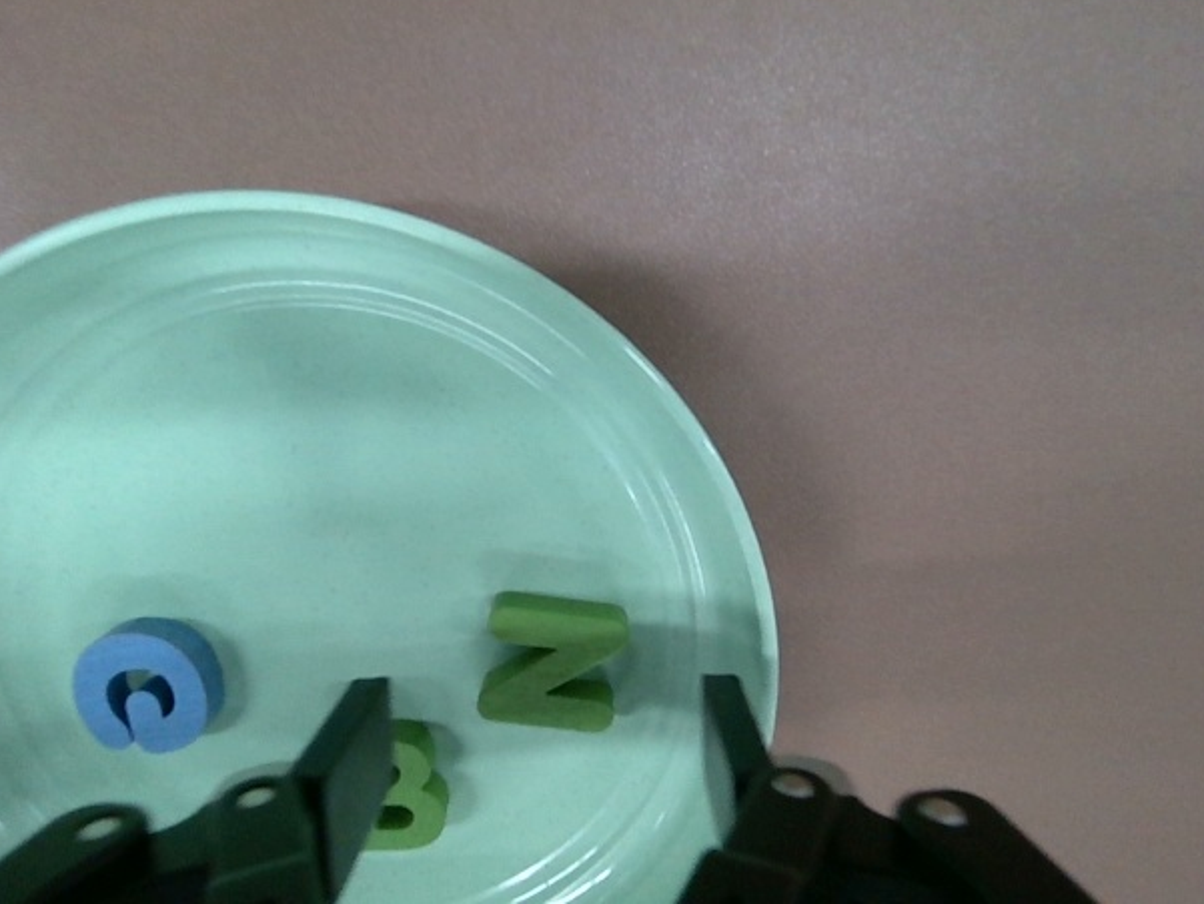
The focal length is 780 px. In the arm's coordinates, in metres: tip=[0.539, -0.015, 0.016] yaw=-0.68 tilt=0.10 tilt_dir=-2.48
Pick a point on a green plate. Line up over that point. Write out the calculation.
Green plate: at (299, 423)
Where the gripper would land: (548, 681)
Error right in the image ≈ -0.052 m
Error up in the image ≈ 0.058 m
Image right, in the arm's axes = (cos(yaw), sin(yaw)) = (cos(-0.68), sin(-0.68)) = (0.778, -0.629)
Image up, in the arm's axes = (-sin(yaw), cos(yaw)) = (0.629, 0.778)
Move = error right × image right + error up × image up = -0.052 × (0.778, -0.629) + 0.058 × (0.629, 0.778) = (-0.004, 0.078) m
Target = tip + move = (0.539, -0.015) + (-0.004, 0.078) = (0.535, 0.063) m
Distance to move = √((-0.004)² + 0.078²) = 0.078 m
Lined up before moving (within 0.02 m)? 0.078 ≥ 0.02, so no
